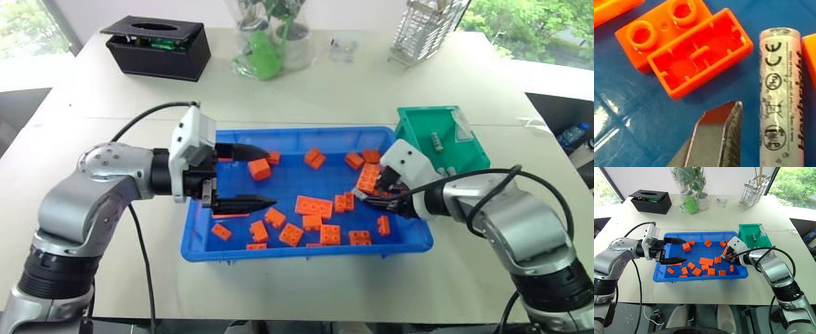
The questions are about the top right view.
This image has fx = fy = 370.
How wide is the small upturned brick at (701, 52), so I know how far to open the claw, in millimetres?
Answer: Probably around 17 mm.
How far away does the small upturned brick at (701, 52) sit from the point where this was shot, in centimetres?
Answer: The camera is 12.0 cm from the small upturned brick at (701, 52).
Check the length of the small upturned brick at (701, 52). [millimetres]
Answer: About 32 mm, I think.
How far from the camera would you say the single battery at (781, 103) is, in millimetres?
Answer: It's about 113 mm away.
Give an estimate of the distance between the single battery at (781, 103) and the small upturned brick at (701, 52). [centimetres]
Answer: The distance is about 3.1 cm.
